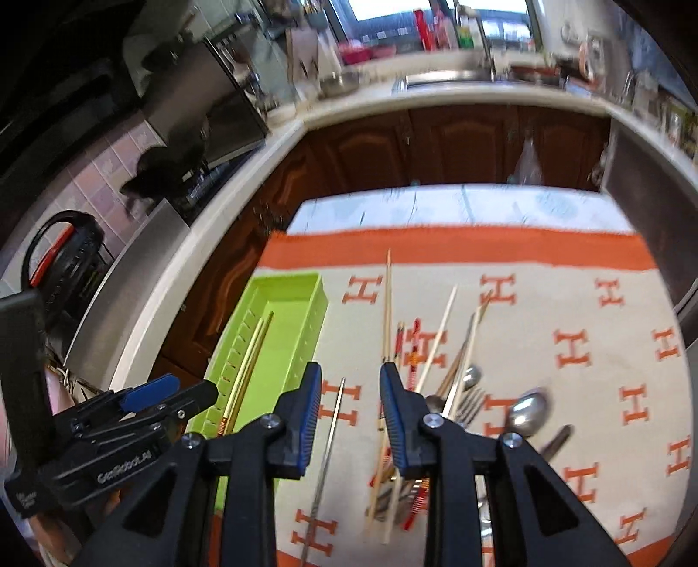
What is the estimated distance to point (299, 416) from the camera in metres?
0.093

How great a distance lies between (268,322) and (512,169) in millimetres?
921

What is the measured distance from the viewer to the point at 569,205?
33.0 centimetres

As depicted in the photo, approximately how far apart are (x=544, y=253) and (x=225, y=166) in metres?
0.815

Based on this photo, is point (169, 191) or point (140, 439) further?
point (169, 191)

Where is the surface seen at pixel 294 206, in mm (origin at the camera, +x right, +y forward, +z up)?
(-165, 743, 278)

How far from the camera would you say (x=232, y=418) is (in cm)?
28.9

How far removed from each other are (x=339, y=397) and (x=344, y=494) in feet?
0.348

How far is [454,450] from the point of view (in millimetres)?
63

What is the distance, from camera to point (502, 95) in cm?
52.5

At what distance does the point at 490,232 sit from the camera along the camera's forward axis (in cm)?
34.1

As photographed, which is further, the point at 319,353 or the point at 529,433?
the point at 319,353

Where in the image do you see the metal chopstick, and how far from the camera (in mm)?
(332, 426), 257 mm

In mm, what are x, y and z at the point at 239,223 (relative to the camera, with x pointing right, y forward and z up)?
(-242, 530, 167)

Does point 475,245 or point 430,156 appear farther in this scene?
point 430,156

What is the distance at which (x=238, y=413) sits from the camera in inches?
11.59

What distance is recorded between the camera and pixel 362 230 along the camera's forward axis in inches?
16.67

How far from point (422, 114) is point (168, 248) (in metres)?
0.789
